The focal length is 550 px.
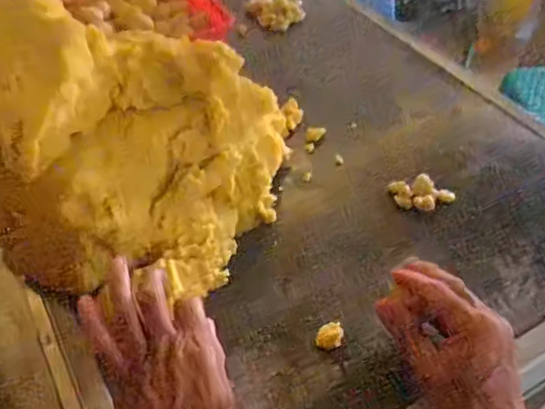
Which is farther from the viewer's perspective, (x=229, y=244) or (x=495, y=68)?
(x=495, y=68)

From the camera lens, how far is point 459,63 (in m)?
2.006

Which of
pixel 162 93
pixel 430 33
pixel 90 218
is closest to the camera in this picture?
pixel 90 218

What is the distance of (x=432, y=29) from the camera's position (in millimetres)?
2049

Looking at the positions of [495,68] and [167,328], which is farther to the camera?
[495,68]

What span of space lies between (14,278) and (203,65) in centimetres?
28.2

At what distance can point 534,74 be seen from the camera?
3.917 ft

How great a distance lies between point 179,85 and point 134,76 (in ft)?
0.140

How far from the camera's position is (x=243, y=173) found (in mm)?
576

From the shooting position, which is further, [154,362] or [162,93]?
[162,93]

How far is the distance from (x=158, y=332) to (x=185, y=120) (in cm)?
19.9

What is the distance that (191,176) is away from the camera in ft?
1.703

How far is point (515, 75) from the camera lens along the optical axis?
1.227 m

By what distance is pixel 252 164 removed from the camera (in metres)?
0.587

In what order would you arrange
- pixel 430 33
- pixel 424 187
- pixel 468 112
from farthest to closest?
pixel 430 33 > pixel 468 112 > pixel 424 187

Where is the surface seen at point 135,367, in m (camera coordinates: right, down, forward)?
(-0.102, 0.122, 0.411)

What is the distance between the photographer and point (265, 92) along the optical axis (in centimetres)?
56.5

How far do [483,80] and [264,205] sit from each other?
1582 mm

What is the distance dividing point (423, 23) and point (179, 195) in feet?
5.993

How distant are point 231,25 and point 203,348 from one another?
53.1 centimetres

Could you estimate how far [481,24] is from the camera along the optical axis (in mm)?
1880

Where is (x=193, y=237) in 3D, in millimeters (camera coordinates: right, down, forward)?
(-76, 32, 528)

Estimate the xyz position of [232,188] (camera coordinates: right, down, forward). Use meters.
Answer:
(-0.041, -0.016, 0.569)
